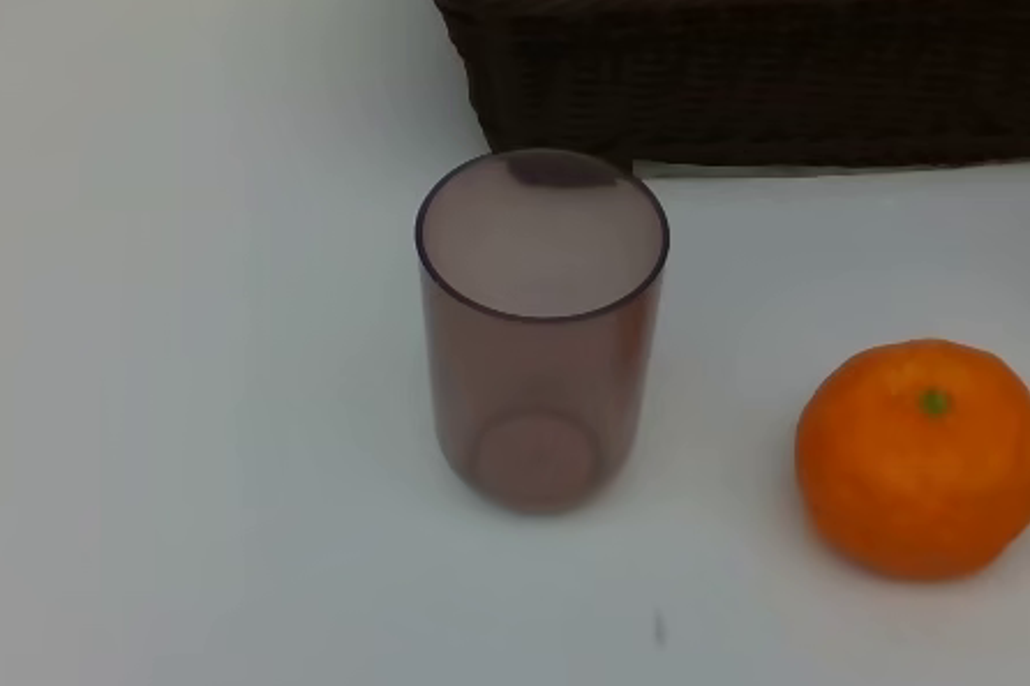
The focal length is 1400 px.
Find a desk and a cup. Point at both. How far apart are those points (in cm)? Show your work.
Desk: at (132, 495), depth ≈ 44.4 cm
Cup: at (541, 331), depth ≈ 36.8 cm
Offset across the image ≈ 13.5 cm
Depth offset = 44.4 - 36.8 = 7.6 cm
Total distance = √(offset across the image² + depth offset²) = √(13.5² + 7.6²) = 15.5 cm
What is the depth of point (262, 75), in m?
0.564
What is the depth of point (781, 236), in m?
0.521
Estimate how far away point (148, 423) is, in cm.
46.1
